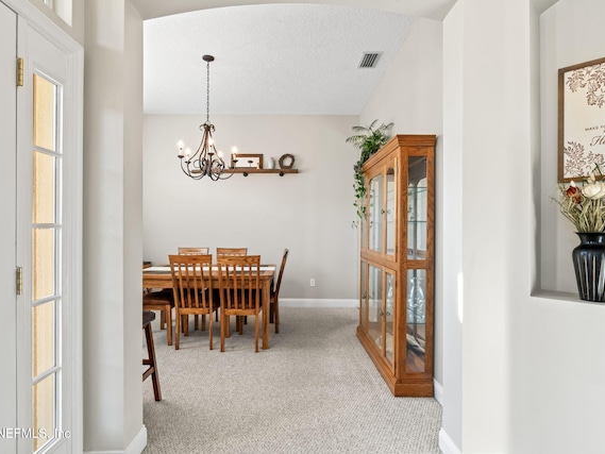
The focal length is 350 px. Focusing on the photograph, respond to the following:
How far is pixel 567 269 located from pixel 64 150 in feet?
8.01

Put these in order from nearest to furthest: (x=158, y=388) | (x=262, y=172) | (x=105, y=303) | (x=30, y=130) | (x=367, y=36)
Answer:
1. (x=30, y=130)
2. (x=105, y=303)
3. (x=158, y=388)
4. (x=367, y=36)
5. (x=262, y=172)

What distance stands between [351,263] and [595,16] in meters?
4.22

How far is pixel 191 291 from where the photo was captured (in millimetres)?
3717

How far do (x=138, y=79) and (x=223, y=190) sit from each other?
359 cm

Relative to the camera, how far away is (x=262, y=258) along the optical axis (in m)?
5.39

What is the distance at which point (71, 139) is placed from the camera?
1.61 metres

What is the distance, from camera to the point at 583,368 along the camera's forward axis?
1470 mm

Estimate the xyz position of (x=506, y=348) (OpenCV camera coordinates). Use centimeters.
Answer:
(101, 60, 174)

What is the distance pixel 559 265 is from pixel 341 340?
2519 millimetres

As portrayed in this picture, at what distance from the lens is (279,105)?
16.5ft

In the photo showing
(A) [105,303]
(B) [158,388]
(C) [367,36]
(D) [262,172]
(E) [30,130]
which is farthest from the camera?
(D) [262,172]

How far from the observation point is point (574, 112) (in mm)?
1660

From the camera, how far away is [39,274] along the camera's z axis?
4.78 ft

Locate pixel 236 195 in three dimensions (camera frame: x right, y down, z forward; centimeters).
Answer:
(-105, -51, 546)

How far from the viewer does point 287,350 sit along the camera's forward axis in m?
3.53

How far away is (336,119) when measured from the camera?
549 centimetres

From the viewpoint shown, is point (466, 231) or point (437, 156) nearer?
point (466, 231)

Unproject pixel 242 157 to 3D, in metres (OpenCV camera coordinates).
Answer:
(-0.93, -1.08, 5.37)

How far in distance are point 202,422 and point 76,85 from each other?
2053 millimetres

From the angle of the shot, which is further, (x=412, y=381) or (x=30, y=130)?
(x=412, y=381)

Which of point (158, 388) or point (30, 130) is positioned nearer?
point (30, 130)

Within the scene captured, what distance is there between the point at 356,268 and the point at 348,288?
0.35 m
